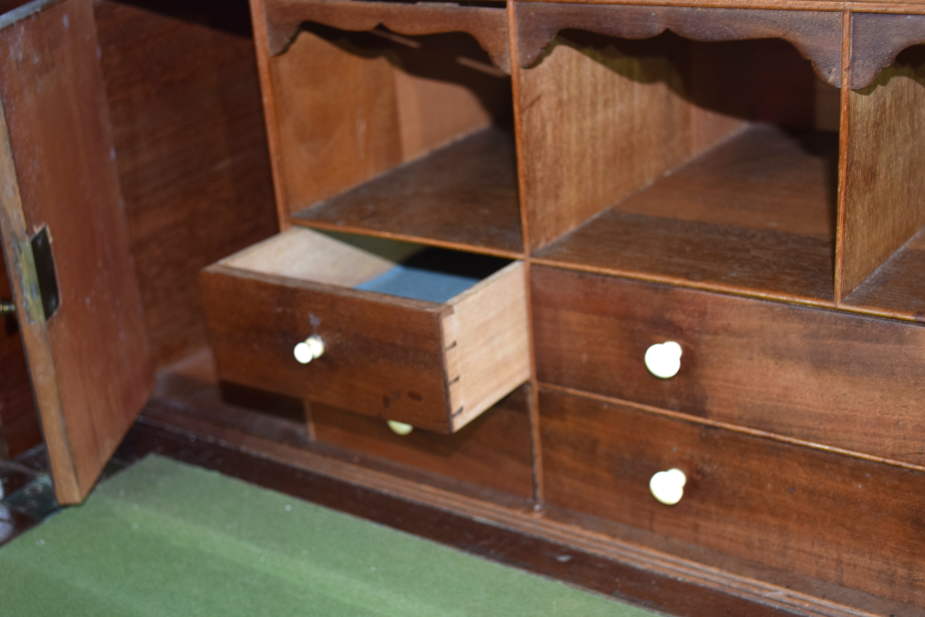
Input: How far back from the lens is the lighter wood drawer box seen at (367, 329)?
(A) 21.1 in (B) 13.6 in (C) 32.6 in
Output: (C)
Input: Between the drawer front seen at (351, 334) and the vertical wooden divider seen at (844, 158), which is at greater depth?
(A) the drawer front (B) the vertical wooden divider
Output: (A)
